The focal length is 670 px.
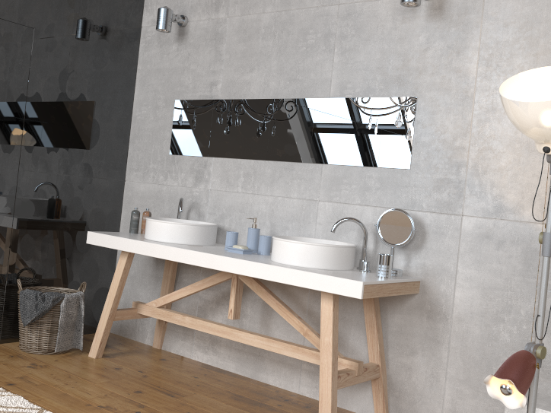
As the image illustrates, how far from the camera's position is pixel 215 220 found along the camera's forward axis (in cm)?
433

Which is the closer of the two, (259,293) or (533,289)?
(533,289)

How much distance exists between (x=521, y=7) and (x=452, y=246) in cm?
119

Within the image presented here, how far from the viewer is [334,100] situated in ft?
12.5

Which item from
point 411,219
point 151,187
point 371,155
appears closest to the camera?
point 411,219

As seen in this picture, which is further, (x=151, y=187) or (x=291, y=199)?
(x=151, y=187)

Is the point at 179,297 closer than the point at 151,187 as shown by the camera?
Yes

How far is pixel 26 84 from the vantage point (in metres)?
4.26

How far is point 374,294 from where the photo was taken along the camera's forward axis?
3.07m

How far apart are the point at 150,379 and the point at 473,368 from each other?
1773mm

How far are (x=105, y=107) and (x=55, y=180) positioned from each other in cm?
63

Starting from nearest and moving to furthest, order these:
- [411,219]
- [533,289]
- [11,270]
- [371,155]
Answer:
[533,289] → [411,219] → [371,155] → [11,270]

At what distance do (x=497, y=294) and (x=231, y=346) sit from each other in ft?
5.65

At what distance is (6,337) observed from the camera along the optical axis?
4319 mm

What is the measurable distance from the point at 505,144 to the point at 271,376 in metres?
1.88

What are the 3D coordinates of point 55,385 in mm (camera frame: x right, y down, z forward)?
(-1146, 933, 3569)

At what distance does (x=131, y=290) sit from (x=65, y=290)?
0.51 meters

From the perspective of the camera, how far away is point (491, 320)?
3.18 m

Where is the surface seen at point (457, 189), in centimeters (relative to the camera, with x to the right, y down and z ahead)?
(90, -9, 332)

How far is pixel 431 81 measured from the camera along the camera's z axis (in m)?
3.44

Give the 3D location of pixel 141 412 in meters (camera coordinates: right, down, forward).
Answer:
(-0.64, 0.99, 3.28)

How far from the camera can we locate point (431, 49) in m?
3.45

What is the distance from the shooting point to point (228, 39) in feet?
14.3
